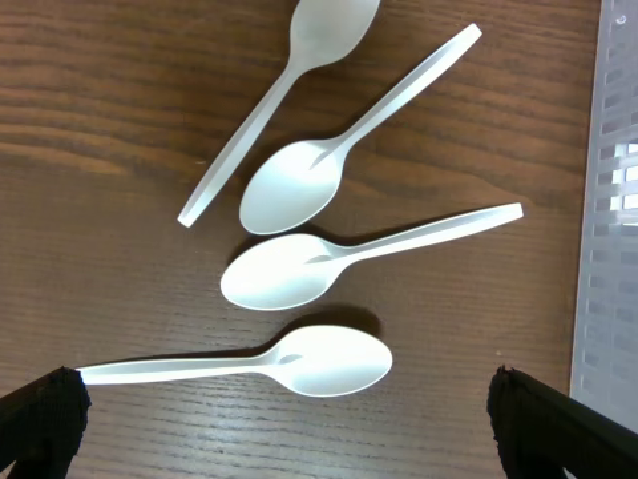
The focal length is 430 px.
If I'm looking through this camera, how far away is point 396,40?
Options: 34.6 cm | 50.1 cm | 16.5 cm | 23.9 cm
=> 23.9 cm
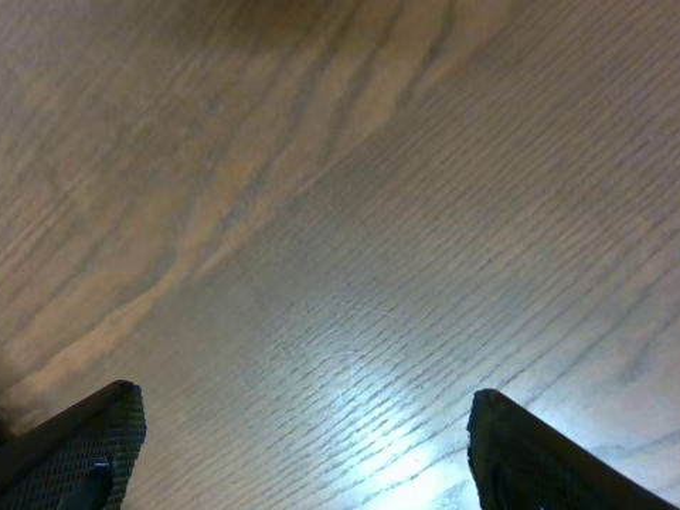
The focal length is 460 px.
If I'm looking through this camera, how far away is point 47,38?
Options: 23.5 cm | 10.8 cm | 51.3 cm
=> 23.5 cm
